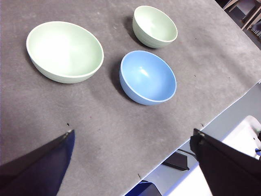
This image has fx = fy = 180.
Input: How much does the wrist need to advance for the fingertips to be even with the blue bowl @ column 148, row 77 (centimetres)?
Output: 33.6 cm ahead.
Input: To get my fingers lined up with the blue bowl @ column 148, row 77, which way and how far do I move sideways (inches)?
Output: Roughly 1.5 in to the right for the blue bowl @ column 148, row 77.
